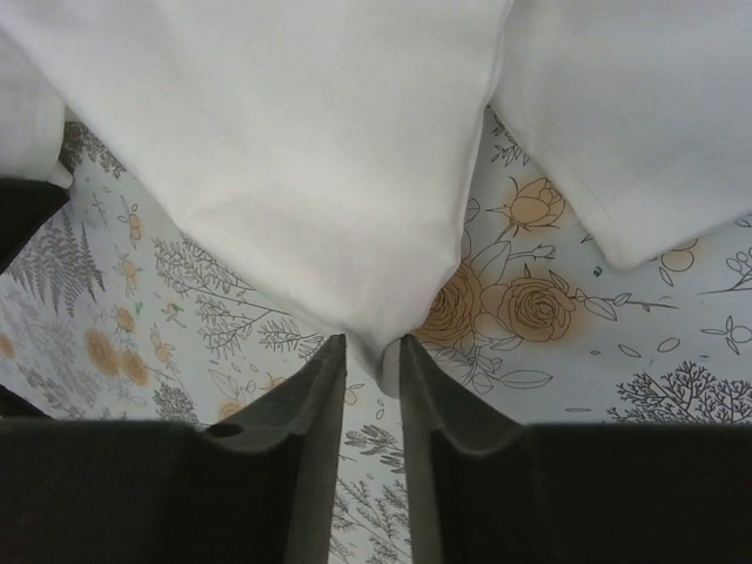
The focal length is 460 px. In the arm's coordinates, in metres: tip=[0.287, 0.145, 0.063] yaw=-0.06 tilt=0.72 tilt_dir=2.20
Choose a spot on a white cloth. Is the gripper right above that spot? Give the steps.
White cloth: pixel (337, 217)
Spot straight below the gripper: (395, 328)
Gap right in the image ≈ -0.028 m
Gap up in the image ≈ 0.035 m
Image right, in the arm's axes = (cos(yaw), sin(yaw)) = (cos(-0.06), sin(-0.06)) = (0.998, -0.060)
Image up, in the arm's axes = (-sin(yaw), cos(yaw)) = (0.060, 0.998)
Move = gap right * image right + gap up * image up = -0.028 * (0.998, -0.060) + 0.035 * (0.060, 0.998) = (-0.026, 0.037) m
Target = tip + move = (0.287, 0.145) + (-0.026, 0.037) = (0.261, 0.182) m
Distance to move = sqrt((-0.026)^2 + 0.037^2) = 0.045 m
Lined up (within 0.02 m)? 0.045 >= 0.02, so no
